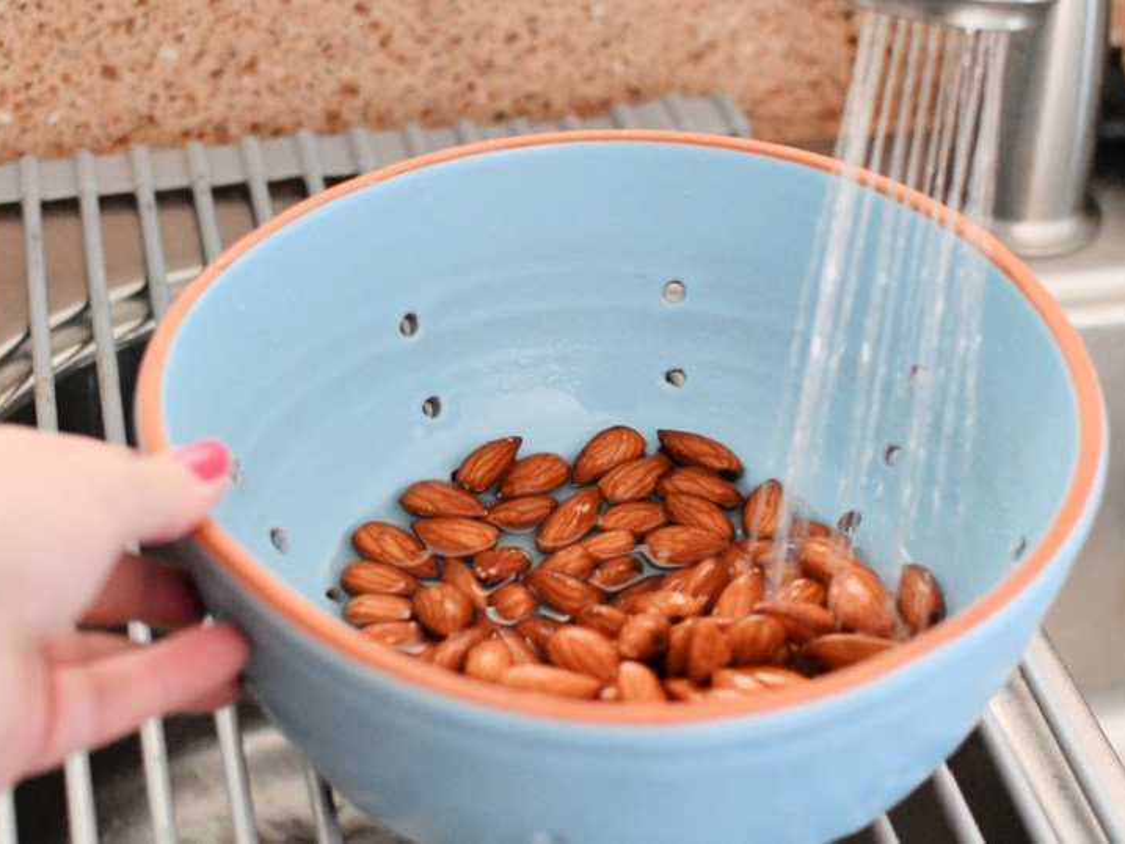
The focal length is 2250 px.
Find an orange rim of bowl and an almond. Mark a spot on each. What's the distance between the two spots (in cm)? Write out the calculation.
Orange rim of bowl: pixel (609, 709), depth: about 42.6 cm
Almond: pixel (553, 680), depth: about 50.5 cm
Gap across the image: about 1.3 cm
Depth gap = 50.5 - 42.6 = 7.9 cm
Distance = sqrt(gap across the image^2 + depth gap^2) = sqrt(1.3^2 + 7.9^2) = 8.0 cm
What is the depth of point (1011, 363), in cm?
52.4
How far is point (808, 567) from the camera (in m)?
0.570
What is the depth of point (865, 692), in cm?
43.0
